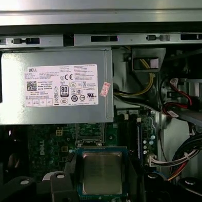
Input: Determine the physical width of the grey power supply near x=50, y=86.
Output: 78mm.
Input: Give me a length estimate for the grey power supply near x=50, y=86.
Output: 115mm.
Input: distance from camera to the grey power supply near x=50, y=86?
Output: 213mm.
